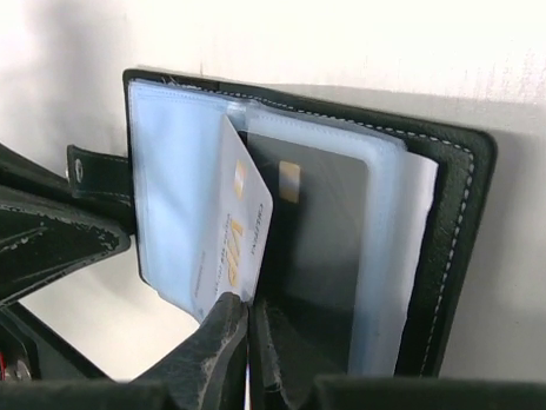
What forward distance along the approach axis separates the fingertips from the dark card at (313, 225) in m?
Answer: 0.006 m
left or right of the gripper, the dark card at (313, 225)?
A: right
B: left
Answer: A
